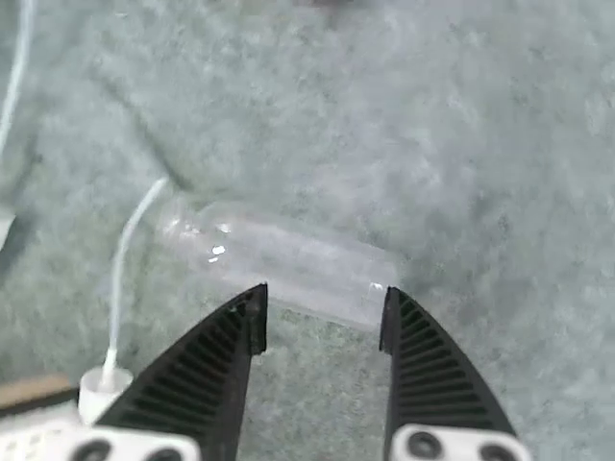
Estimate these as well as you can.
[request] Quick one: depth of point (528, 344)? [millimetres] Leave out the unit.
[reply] 272
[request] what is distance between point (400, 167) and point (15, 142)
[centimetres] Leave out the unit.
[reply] 19.0
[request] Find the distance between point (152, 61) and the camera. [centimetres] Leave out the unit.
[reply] 20.8
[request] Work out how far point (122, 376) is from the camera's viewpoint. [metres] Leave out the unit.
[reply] 0.223
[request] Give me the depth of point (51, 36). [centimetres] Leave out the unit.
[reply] 19.8
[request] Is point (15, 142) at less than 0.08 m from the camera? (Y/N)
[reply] N.
